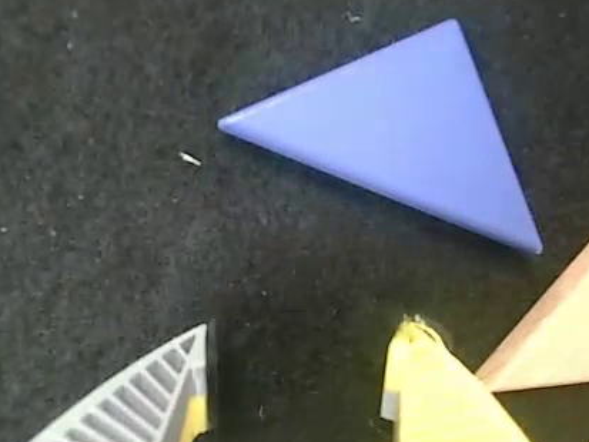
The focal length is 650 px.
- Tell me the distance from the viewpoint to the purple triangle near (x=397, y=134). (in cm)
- 12.0 cm or so.
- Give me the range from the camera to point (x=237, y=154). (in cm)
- The camera is 12.5 cm from point (x=237, y=154).
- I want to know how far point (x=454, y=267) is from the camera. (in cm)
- Looks like 13.2 cm.
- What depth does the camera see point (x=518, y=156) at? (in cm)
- Its depth is about 13.2 cm.
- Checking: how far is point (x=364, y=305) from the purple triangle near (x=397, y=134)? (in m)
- Straight line: 0.034 m.
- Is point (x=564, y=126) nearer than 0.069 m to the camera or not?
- No
